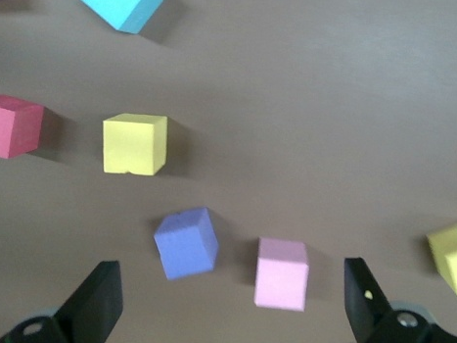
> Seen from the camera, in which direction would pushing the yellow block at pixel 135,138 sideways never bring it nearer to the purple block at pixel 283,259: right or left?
left
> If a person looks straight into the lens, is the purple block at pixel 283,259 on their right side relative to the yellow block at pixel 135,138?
no
